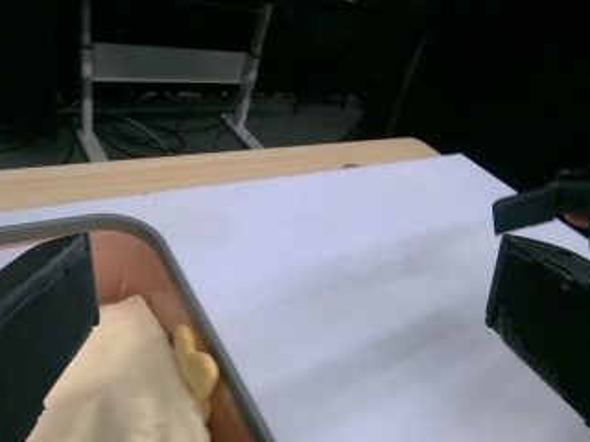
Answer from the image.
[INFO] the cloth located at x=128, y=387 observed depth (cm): 21.1
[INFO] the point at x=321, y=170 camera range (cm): 62.0
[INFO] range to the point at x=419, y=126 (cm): 164.8
